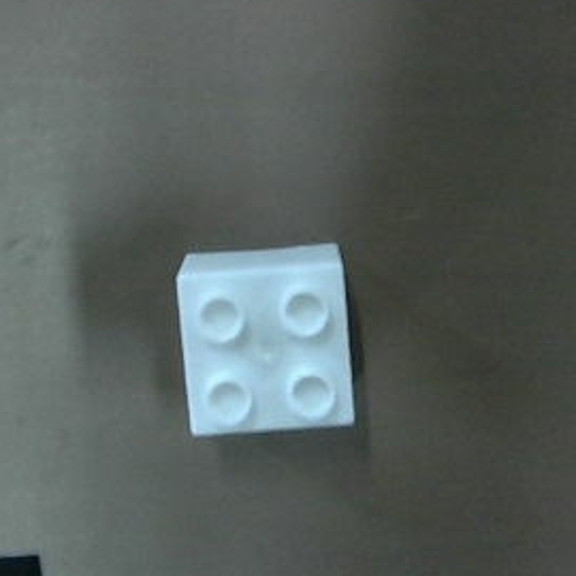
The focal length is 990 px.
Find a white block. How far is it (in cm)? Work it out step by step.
Position in the image: (261, 312)
Edges: (183, 346), (347, 334)
Size in pixels = sqrt((347 - 183)^2 + (346 - 334)^2) = 164 px
True size ≈ 3.2 cm
Distance = focal length * true size / size in pixels = 990 * 3.2 / 164 = 19.3 cm
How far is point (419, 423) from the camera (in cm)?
21.3
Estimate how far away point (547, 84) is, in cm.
20.2
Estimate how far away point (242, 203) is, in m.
0.207
